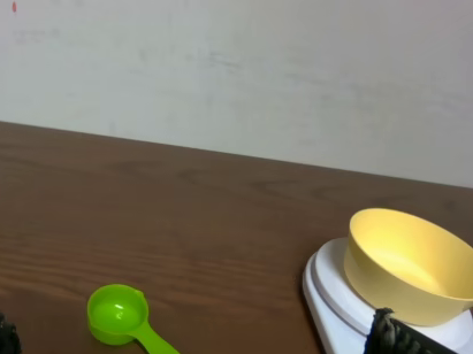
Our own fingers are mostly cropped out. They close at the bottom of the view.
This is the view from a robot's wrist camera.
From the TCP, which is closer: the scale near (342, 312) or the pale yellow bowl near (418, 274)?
The scale
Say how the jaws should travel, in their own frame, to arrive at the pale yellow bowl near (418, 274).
Right by 21.4 cm / down by 14.2 cm / forward by 22.1 cm
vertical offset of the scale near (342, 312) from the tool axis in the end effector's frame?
Down by 14.3 cm
